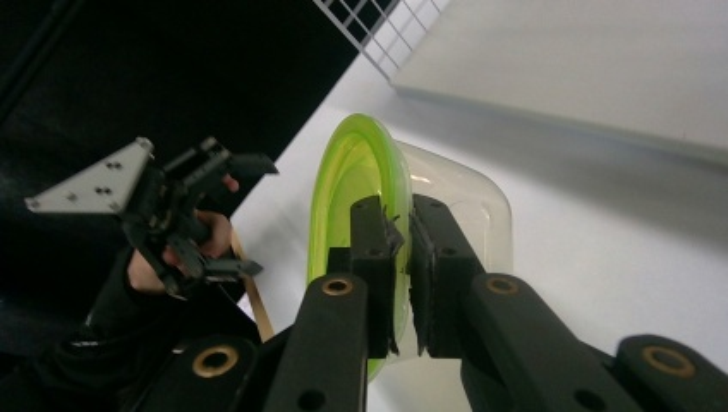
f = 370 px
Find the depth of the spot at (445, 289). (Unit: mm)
around 79mm
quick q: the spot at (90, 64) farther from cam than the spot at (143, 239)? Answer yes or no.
yes
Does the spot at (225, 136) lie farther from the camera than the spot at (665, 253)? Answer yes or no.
yes
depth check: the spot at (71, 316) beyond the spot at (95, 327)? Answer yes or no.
yes
